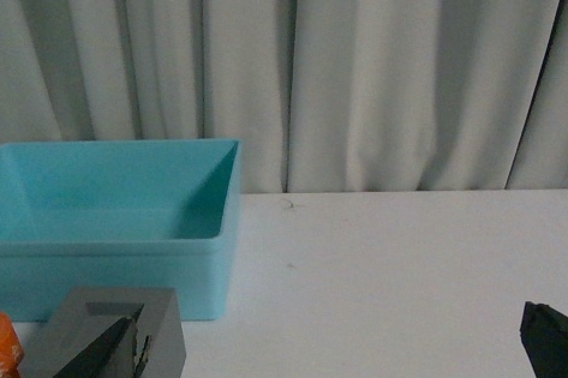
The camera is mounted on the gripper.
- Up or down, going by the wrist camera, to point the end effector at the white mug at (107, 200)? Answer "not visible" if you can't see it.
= not visible
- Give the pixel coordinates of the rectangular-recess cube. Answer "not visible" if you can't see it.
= (159, 375)
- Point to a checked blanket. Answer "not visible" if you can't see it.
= not visible
